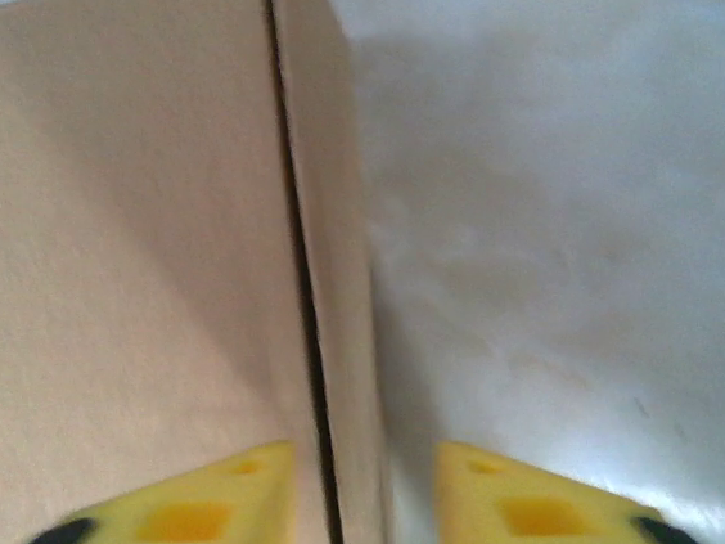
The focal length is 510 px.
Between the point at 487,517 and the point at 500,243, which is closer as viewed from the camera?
the point at 487,517

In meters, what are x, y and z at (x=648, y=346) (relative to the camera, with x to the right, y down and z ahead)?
(0.057, 0.015, 0.099)

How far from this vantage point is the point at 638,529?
61 mm

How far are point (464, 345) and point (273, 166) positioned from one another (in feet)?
0.212

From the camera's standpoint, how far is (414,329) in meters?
0.135

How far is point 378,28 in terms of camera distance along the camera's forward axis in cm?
13.1

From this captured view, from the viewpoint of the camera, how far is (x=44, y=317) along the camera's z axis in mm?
111

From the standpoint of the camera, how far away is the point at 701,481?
0.315ft

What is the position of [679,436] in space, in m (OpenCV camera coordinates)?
(0.062, 0.032, 0.097)

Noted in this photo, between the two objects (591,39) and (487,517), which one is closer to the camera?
(487,517)

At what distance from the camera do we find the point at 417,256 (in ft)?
0.433

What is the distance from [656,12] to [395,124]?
0.061 meters

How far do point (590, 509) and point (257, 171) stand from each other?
7.7 cm

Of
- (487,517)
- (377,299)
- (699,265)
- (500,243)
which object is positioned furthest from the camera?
(377,299)

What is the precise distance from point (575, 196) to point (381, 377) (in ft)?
0.236

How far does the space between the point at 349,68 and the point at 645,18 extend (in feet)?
0.241

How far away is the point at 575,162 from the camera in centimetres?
10.4

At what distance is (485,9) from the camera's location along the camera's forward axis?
0.367ft

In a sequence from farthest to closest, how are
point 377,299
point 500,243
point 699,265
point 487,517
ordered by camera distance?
point 377,299 > point 500,243 > point 699,265 > point 487,517

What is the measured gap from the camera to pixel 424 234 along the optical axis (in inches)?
5.10

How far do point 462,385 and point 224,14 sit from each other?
0.098 m

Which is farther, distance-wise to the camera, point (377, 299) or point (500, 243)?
point (377, 299)

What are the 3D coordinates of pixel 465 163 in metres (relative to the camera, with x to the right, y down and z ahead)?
(0.024, -0.025, 0.120)
